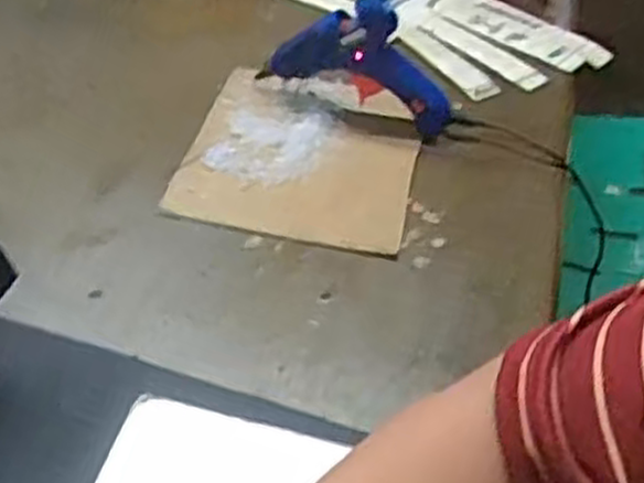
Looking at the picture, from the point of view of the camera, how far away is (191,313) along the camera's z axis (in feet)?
1.67

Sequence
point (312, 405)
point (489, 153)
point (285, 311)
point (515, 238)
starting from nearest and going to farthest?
1. point (312, 405)
2. point (285, 311)
3. point (515, 238)
4. point (489, 153)

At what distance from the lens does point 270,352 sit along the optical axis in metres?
0.49

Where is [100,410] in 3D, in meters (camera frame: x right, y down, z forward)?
(-0.119, 0.091, 0.464)

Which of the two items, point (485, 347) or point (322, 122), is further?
point (322, 122)

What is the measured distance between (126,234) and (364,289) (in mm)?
157

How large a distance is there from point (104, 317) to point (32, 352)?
48mm

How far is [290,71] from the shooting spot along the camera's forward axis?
2.071ft

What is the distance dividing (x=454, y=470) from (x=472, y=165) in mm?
331

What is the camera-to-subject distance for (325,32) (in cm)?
60.4

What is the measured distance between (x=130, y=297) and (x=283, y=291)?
0.09 meters

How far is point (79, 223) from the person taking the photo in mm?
567

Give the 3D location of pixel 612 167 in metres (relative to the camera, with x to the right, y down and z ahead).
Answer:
(0.358, -0.091, 1.089)

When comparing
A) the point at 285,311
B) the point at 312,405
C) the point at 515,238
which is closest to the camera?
the point at 312,405

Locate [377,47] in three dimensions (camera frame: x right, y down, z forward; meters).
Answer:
(0.037, -0.131, 0.602)

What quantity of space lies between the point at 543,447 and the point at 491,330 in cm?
21.4

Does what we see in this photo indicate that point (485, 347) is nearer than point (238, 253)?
Yes

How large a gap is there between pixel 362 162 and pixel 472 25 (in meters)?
0.21

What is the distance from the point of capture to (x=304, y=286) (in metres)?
0.53

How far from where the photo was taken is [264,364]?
0.48 m

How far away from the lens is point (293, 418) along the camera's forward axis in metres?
0.46

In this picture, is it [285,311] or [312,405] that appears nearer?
[312,405]

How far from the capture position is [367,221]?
1.860 ft
